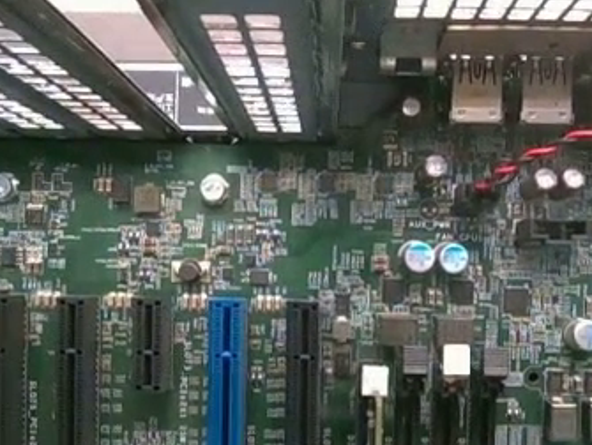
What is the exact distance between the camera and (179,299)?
0.19m

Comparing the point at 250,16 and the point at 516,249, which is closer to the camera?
the point at 250,16

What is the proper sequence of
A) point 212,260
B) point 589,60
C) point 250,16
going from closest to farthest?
point 250,16, point 589,60, point 212,260

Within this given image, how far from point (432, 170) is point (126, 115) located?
0.252 ft

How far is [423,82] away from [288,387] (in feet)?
0.29

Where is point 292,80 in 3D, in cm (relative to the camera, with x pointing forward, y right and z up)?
(13.3, -0.1, 2.7)

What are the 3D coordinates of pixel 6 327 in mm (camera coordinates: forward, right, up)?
(185, -76, -28)

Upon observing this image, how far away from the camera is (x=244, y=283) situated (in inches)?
7.55

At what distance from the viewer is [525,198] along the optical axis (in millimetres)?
189

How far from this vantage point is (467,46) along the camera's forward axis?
16.8cm

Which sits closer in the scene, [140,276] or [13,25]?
[13,25]

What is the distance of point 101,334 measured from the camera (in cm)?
19.3

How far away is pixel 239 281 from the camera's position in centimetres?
19.2

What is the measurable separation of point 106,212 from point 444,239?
0.09m

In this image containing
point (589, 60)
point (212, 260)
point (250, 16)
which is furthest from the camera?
point (212, 260)

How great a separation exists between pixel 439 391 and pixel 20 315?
0.379 ft

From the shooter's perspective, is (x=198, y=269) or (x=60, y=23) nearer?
(x=60, y=23)

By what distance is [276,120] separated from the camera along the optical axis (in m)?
0.17

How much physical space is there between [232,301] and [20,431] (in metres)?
0.07

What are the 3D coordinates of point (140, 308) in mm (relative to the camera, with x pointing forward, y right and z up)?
(183, -41, -23)

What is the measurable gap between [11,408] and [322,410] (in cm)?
8.4

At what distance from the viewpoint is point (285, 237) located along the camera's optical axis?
192mm

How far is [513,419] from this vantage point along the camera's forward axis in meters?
0.18
